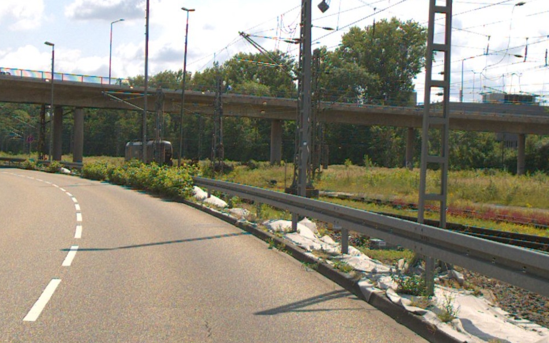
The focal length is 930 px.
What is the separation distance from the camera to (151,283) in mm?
11128

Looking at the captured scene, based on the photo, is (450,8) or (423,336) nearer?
(423,336)

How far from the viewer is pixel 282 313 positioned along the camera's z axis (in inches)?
362

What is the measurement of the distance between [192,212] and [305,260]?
11.9 metres

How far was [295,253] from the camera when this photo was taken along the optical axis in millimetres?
14857

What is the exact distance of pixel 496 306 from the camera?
10.4m

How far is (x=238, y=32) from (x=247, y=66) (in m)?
2.28

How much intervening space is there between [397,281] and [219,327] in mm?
3288

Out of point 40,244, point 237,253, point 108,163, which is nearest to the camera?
point 237,253

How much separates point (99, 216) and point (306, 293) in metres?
13.0

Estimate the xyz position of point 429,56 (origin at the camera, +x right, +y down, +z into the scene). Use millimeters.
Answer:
(2186, -1561, 13401)

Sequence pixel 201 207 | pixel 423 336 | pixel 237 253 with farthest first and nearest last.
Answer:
pixel 201 207
pixel 237 253
pixel 423 336

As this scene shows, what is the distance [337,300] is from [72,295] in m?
2.87

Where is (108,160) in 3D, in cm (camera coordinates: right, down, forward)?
(-1018, -61, 5663)

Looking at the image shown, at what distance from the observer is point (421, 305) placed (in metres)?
8.96

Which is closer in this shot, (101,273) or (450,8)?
(101,273)

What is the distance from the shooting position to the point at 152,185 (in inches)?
1461

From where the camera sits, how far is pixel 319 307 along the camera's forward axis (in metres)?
9.66

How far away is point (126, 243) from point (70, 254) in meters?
1.78

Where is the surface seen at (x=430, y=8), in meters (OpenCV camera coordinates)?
(2.18, -2.18, 13.21)

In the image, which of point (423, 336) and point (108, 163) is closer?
point (423, 336)

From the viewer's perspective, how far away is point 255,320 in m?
8.73

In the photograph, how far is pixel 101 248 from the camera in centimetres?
1537
